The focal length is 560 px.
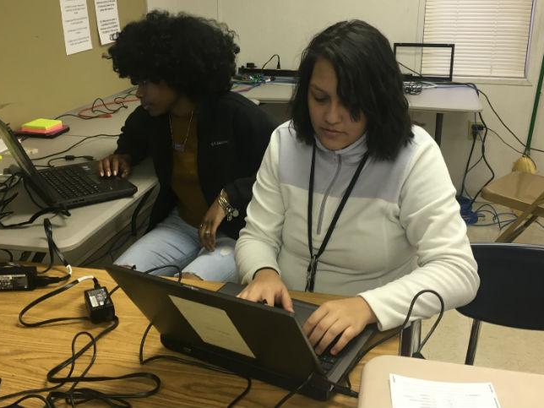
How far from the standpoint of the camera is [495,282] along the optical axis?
133 centimetres

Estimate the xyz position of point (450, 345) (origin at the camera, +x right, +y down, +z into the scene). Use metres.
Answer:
(0.73, 0.58, 2.28)

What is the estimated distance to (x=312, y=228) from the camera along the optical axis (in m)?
1.35

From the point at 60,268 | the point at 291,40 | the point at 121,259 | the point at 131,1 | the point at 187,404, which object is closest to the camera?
the point at 187,404

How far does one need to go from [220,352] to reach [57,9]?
6.76ft

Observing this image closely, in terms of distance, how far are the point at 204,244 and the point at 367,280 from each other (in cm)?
63

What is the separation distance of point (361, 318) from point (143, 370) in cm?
41

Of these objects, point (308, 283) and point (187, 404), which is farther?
point (308, 283)

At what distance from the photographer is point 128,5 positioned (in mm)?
3039

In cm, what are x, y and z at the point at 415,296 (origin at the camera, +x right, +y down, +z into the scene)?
(28, 18, 108)

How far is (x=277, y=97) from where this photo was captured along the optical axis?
9.96 ft

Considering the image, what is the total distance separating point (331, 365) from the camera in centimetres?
95

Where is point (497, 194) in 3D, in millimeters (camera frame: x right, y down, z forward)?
(1039, -43, 2567)

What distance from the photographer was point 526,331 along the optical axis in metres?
2.34

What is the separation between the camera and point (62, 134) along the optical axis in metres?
2.32

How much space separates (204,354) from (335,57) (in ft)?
2.20

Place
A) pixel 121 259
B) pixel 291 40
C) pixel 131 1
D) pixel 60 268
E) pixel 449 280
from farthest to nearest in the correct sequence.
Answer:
pixel 291 40
pixel 131 1
pixel 121 259
pixel 60 268
pixel 449 280

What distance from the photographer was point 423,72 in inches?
138

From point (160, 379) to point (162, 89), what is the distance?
1.12 m

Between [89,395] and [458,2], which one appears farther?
[458,2]

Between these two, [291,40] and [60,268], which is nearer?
[60,268]

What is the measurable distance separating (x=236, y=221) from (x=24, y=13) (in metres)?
1.32

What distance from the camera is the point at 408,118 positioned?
4.24ft
